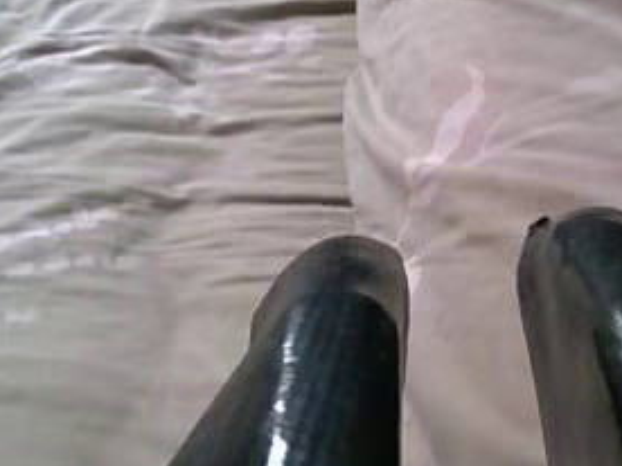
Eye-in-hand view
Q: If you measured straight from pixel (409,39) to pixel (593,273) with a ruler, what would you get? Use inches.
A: About 14.8 in
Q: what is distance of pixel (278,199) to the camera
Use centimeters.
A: About 49.2 cm
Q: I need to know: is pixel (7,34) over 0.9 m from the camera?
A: No
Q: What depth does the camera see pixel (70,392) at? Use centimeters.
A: About 39.4 cm
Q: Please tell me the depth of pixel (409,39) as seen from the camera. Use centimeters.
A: About 44.2 cm
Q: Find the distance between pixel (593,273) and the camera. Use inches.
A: About 3.1 in
